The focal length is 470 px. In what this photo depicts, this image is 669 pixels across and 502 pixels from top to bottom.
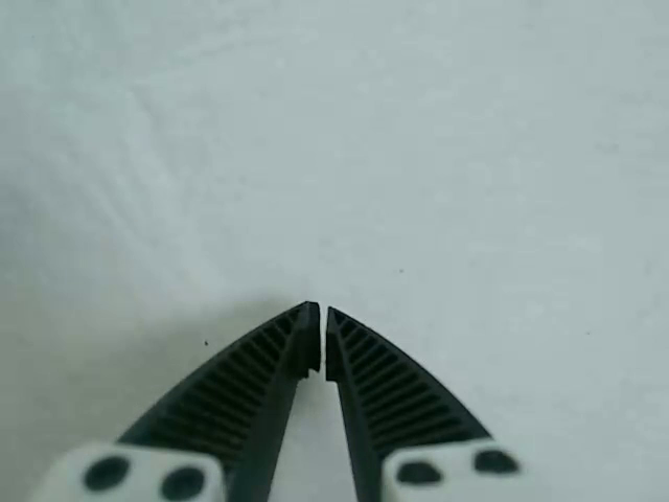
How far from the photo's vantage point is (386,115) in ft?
0.466

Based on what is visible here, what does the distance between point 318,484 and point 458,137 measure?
0.357 ft

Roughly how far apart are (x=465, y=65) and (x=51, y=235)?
130 millimetres

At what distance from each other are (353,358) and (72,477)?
57 mm

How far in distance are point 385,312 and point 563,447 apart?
0.066 meters

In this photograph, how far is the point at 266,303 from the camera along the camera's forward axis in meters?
0.135

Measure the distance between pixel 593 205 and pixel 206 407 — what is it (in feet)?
0.409

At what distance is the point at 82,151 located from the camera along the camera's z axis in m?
0.133

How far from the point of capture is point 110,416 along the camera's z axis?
0.424 feet

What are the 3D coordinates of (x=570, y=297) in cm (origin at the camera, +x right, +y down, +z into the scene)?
(6.8, 1.4, 14.2)

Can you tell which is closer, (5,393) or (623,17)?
(5,393)

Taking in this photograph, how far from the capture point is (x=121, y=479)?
2.78 inches

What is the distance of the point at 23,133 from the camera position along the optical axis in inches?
5.21

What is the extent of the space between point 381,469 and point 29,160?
0.409 feet

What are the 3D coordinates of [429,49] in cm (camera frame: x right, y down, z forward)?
(2.6, -6.2, 14.5)

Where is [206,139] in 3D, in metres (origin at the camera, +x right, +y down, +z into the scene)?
(-0.040, -0.032, 0.136)

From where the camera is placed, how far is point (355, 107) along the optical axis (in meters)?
0.141

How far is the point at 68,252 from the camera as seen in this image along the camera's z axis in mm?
131

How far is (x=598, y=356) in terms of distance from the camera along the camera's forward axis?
14.2 cm
